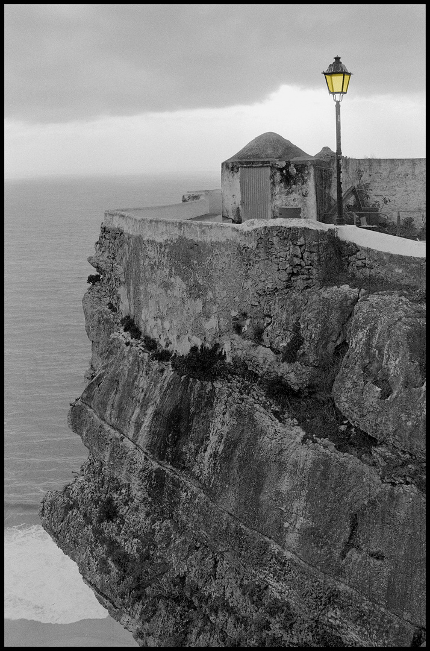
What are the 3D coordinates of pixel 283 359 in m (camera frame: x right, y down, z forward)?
(1.28, 0.64, 12.45)

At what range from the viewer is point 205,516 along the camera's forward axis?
12.8 m

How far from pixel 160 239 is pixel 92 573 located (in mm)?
7607

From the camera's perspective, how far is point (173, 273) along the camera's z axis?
48.7 ft

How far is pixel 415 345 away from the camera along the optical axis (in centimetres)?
1043

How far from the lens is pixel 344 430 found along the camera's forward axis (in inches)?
452

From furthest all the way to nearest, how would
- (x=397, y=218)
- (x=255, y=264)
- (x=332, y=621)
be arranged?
(x=397, y=218), (x=255, y=264), (x=332, y=621)

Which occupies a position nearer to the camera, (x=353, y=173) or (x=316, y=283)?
(x=316, y=283)

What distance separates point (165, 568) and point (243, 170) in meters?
9.42

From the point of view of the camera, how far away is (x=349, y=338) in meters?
11.5

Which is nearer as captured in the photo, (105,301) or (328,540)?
(328,540)

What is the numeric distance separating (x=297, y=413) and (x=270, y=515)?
1885mm

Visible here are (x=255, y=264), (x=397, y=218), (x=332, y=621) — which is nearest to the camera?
(x=332, y=621)

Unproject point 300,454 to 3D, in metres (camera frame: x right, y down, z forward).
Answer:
(1.50, 2.27, 11.72)

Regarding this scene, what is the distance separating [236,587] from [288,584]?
1.22m

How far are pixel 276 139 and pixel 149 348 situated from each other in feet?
23.1

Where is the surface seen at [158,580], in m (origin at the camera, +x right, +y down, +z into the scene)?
(-1.14, 5.10, 13.28)

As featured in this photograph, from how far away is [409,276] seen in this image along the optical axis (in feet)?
37.6

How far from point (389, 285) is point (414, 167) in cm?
725

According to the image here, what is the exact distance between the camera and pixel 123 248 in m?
17.2

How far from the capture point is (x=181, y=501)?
13.5 meters

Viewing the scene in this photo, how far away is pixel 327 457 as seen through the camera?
1134cm

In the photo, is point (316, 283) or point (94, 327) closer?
point (316, 283)
